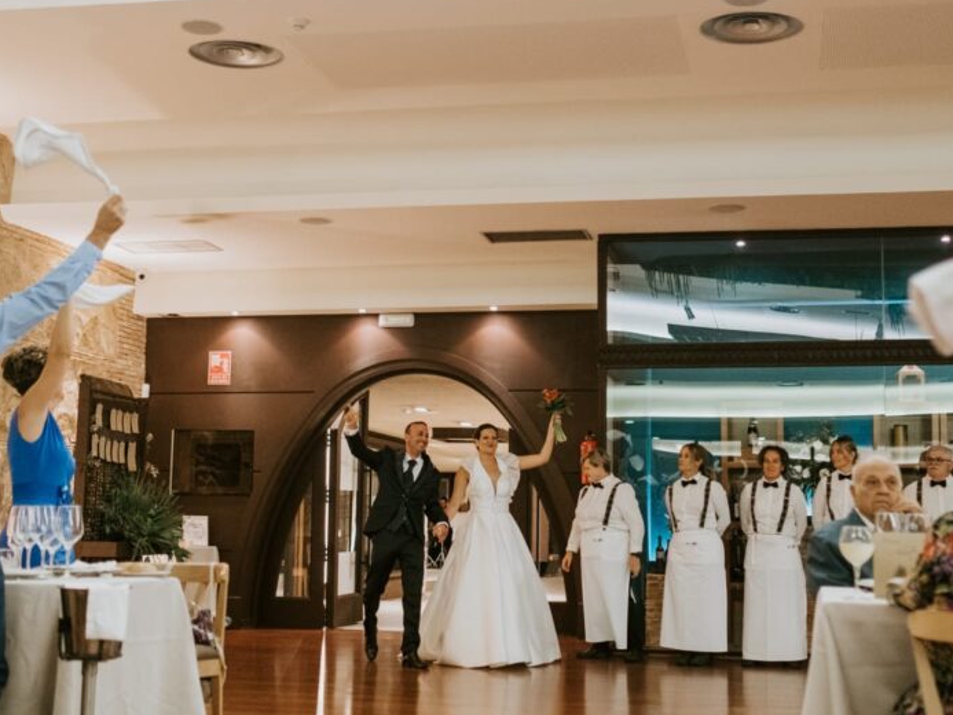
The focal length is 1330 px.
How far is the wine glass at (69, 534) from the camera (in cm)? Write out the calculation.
Endpoints: (70, 504), (73, 563)
Real span ≈ 19.1 cm
Apparent span = √((73 − 70)² + (563 − 504)²) = 59 px
Distance = focal length × real span ÷ apparent span = 1330 × 19.1 ÷ 59 = 430.6 cm
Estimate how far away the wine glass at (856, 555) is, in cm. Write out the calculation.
Endpoints: (858, 525), (856, 586)
Real span ≈ 17.1 cm
Apparent span = √((858 − 856)² + (586 − 525)²) = 61 px
Distance = focal length × real span ÷ apparent span = 1330 × 17.1 ÷ 61 = 372.8 cm
